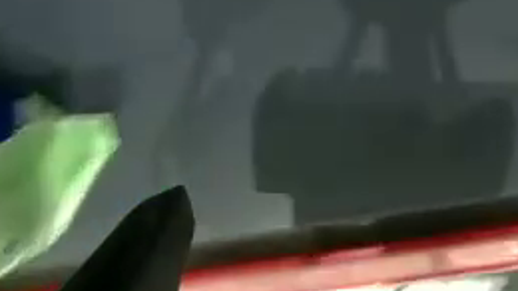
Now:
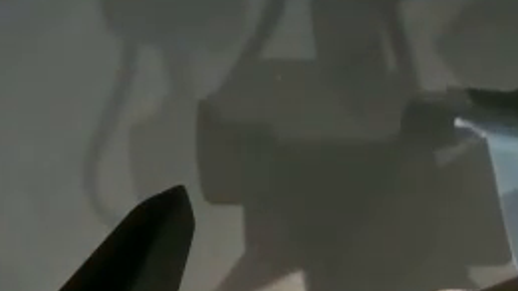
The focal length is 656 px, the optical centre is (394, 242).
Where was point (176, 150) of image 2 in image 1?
out of view
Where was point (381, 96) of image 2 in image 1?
out of view
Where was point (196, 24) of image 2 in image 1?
out of view
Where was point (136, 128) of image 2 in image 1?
out of view
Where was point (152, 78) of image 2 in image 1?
out of view
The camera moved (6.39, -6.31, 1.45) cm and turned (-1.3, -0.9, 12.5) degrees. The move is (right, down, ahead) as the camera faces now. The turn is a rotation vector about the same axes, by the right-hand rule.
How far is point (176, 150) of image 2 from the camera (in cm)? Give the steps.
Same point in image 1: out of view, so can't triangulate
Depth by eye ≈ 19.1 cm
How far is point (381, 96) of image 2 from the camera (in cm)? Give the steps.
Same point in image 1: out of view, so can't triangulate
Depth by eye ≈ 18.6 cm
